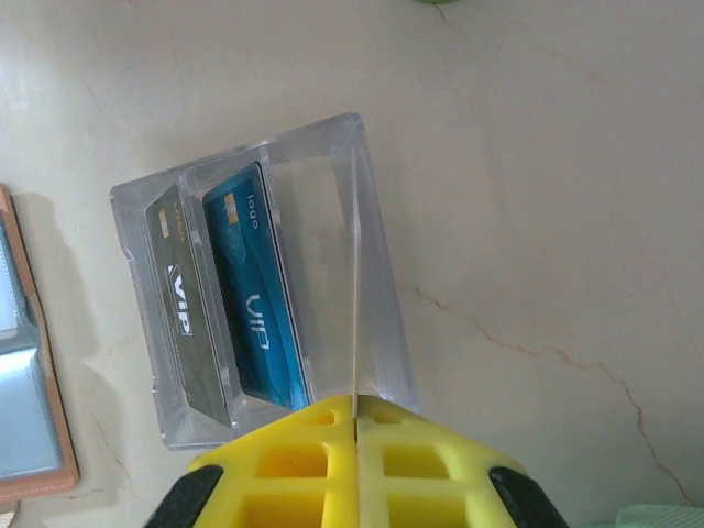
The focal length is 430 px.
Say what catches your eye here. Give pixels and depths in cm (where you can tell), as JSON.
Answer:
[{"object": "grey card", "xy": [182, 308], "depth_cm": 17.7}, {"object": "thin pale credit card", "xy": [356, 319], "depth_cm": 19.4}, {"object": "tray", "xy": [330, 132]}, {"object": "blue card", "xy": [259, 319], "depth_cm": 15.9}]

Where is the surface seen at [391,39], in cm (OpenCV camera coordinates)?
(1.8, -9.8, 18.7)

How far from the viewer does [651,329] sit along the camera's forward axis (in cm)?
18.0

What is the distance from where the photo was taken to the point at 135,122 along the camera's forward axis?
0.678 ft

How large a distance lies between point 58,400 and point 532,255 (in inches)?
9.45

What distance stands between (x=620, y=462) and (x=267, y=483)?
188 mm

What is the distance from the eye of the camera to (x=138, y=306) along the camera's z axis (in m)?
0.212

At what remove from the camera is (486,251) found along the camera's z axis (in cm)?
18.7

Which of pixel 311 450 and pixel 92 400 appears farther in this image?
pixel 92 400

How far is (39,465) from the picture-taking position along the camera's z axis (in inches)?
8.49

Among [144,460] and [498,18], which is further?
[144,460]

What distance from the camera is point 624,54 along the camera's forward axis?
175 mm

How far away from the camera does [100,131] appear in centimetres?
20.9

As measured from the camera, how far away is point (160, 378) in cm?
21.3

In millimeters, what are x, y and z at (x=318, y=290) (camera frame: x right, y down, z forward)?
(-14, 12, 198)

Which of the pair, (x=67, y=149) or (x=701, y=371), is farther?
(x=67, y=149)

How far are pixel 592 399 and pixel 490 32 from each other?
163 millimetres

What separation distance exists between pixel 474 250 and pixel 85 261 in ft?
0.619
